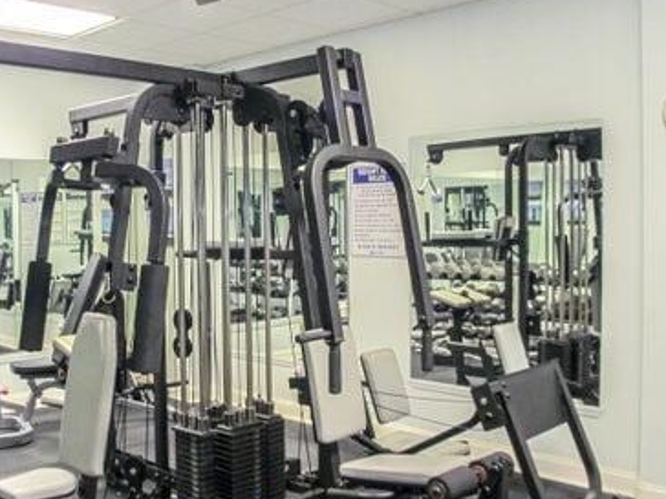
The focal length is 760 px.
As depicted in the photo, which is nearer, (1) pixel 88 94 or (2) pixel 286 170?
(2) pixel 286 170

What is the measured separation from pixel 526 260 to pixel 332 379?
7.17ft

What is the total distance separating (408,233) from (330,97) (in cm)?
59

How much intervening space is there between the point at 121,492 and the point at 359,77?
2.21m

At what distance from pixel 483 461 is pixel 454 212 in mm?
1992

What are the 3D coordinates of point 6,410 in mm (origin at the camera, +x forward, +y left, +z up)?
(5302, 2381, -1177)

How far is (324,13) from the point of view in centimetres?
457

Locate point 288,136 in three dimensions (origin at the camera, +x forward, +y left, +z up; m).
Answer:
(3.44, 0.21, 0.52)

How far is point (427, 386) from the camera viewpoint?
4761mm

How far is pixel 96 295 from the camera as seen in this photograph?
12.7 ft

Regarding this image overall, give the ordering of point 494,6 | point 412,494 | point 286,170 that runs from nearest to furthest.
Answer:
point 412,494 → point 286,170 → point 494,6

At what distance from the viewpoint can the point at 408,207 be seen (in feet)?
8.39

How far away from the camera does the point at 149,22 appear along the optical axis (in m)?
4.57

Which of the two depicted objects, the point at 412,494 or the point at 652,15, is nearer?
the point at 412,494

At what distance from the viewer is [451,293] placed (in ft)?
15.2

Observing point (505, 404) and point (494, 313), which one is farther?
point (494, 313)

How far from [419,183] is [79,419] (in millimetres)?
2691

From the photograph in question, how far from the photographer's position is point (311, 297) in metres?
3.38

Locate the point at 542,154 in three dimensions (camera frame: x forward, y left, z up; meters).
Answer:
(4.25, -1.12, 0.51)

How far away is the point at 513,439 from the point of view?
10.5 ft

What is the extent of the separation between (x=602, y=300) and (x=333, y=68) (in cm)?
211

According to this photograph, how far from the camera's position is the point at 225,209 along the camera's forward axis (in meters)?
3.47

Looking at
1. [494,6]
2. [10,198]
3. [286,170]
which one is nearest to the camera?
[286,170]
